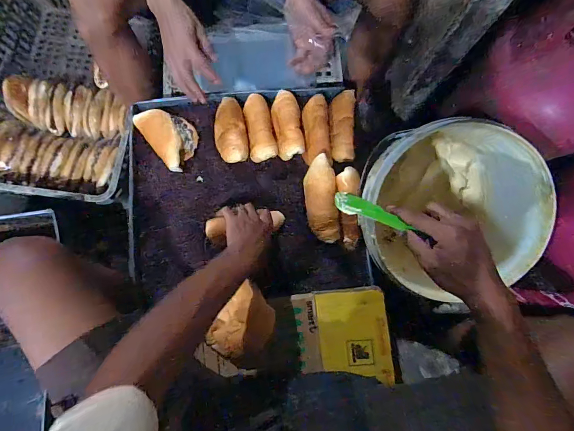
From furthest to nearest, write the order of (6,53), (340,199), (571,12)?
(6,53) > (571,12) > (340,199)

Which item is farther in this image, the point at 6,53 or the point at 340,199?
the point at 6,53

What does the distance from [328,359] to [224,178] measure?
389 mm

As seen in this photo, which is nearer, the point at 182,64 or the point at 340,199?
the point at 340,199

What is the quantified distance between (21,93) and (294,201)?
2.725 feet

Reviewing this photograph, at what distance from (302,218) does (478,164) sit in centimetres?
40.9

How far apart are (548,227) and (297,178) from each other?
1.445ft

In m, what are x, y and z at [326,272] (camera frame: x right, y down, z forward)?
(0.075, 0.107, 0.638)

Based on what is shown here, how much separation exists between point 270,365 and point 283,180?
1.102 ft

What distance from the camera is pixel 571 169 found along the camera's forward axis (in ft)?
2.010

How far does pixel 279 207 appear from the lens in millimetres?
650

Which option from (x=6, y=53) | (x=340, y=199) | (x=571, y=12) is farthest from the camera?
(x=6, y=53)

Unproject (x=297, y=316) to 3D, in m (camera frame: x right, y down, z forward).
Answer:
(0.018, 0.183, 0.613)

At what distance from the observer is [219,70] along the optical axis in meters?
0.746

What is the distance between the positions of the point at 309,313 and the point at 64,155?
757 mm

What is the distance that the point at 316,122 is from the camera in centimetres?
65.2

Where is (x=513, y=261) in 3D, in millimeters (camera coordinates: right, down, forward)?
(451, 92, 677)

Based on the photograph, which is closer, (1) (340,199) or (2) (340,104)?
(1) (340,199)

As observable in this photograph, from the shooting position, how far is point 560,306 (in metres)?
0.636

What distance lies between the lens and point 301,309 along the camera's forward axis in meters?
0.616

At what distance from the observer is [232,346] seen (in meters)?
0.573

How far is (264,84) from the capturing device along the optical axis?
787mm

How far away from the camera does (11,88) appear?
89.5 cm
